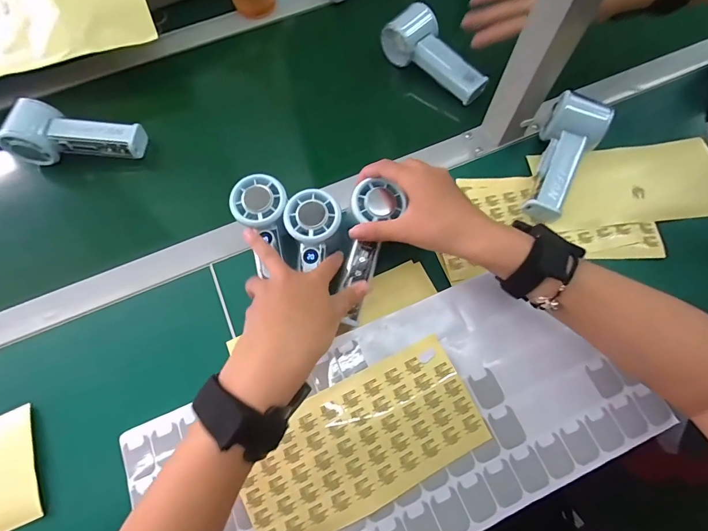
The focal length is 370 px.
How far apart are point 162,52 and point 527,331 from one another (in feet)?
2.143

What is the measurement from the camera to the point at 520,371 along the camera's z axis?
13.94 inches

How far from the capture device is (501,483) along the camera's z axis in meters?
0.321

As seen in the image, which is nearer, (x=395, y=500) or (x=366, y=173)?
(x=395, y=500)

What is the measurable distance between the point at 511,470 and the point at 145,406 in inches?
16.24

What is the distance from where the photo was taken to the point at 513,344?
1.189ft

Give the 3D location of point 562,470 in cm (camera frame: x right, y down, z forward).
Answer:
(18.4, 18.1, 32.4)

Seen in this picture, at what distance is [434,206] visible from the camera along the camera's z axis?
1.088ft

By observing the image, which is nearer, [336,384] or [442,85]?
[336,384]

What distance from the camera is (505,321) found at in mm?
368

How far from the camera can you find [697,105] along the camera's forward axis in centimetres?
50.0

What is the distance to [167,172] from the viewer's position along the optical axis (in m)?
1.079

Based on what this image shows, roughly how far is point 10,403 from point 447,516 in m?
0.441

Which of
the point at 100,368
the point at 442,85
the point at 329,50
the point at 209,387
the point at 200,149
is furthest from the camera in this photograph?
the point at 200,149

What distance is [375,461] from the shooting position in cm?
31.9

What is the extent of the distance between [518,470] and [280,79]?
982mm

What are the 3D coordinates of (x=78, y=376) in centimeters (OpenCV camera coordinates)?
(-30.3, 12.3, 40.3)

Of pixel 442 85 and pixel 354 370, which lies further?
pixel 442 85

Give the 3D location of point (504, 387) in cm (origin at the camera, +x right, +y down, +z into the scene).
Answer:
(14.3, 11.6, 35.0)

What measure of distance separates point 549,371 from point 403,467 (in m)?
0.167

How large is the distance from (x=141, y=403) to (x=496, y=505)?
0.404 m

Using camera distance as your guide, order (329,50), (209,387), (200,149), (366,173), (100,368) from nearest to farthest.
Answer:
(209,387) → (366,173) → (100,368) → (329,50) → (200,149)

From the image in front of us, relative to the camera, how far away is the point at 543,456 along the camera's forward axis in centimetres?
32.9
